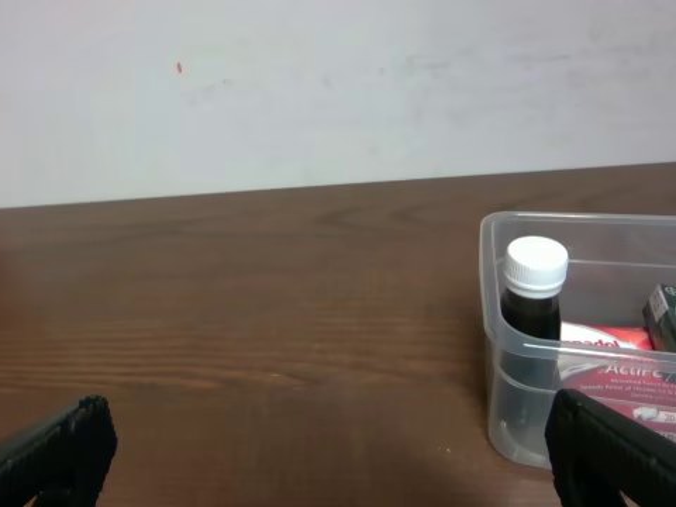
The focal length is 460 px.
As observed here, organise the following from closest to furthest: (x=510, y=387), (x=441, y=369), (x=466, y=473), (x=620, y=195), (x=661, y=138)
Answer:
(x=510, y=387) < (x=466, y=473) < (x=441, y=369) < (x=620, y=195) < (x=661, y=138)

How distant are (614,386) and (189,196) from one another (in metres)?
0.553

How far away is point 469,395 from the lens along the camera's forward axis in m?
0.306

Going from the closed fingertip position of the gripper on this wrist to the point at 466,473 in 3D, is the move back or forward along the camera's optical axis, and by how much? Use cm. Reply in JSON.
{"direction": "forward", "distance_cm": 16.3}

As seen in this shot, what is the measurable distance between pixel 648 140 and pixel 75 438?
696 mm

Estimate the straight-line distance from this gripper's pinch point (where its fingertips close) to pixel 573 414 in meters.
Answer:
0.050

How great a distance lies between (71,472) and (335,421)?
231mm

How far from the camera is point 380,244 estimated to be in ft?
1.577

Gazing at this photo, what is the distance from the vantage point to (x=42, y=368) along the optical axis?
13.93 inches

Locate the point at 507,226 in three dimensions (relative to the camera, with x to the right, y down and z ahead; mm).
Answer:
(110, -18, 301)

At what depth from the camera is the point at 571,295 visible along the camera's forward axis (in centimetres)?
31.9

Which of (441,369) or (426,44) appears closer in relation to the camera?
(441,369)

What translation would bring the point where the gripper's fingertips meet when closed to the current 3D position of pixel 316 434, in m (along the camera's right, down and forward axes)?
(-0.009, 0.080, 0.192)

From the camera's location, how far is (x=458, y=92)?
56.5cm

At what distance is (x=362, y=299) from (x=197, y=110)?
1.155 feet

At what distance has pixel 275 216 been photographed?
556 mm

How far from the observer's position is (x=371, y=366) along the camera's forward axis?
1.094 feet

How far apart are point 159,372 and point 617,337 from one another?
31.5 cm

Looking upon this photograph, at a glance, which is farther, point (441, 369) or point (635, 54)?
point (635, 54)

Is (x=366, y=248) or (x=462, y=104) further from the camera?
(x=462, y=104)

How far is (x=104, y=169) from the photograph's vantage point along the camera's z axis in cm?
62.7

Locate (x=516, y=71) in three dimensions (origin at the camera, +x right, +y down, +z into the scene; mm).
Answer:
(211, -217, 550)

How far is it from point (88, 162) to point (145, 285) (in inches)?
11.17

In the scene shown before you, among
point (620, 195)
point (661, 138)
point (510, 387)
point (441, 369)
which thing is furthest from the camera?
point (661, 138)

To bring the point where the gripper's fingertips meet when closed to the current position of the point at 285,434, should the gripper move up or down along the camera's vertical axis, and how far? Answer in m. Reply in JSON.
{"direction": "down", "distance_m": 0.081}

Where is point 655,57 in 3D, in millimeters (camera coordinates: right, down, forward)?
(367, -228, 540)

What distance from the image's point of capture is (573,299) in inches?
12.59
